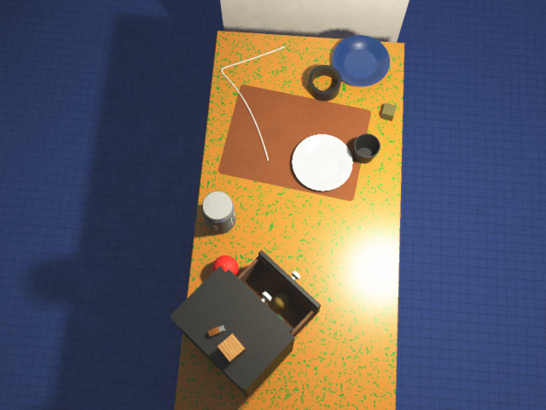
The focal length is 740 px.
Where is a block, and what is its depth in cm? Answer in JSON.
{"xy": [388, 112], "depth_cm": 217.9}
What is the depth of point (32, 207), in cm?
281.5
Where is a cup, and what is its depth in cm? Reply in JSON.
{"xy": [366, 148], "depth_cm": 217.8}
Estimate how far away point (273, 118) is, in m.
2.21
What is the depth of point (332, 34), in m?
2.56
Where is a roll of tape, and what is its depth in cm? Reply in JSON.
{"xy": [324, 72], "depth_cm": 223.6}
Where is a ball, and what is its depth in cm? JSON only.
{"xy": [281, 301], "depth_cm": 198.4}
